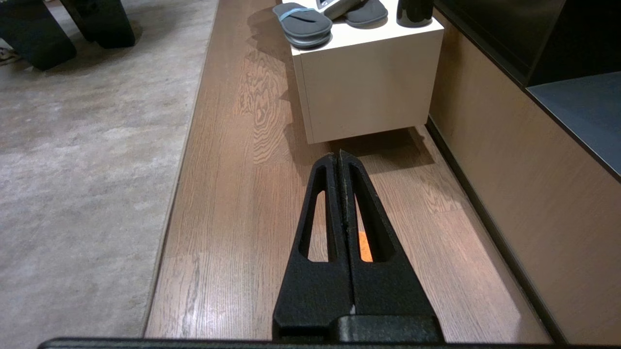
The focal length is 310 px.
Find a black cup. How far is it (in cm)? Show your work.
Location: (419, 15)
Opposite edges: (397, 13), (432, 13)
Apparent span = 432 - 397 = 35 px
Physical span: about 8.8 cm
Depth = focal length * physical span / apparent span = 310 * 8.8 / 35 = 77.9 cm
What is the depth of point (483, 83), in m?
0.760
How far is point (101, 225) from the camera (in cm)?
98.6
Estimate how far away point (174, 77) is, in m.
1.601
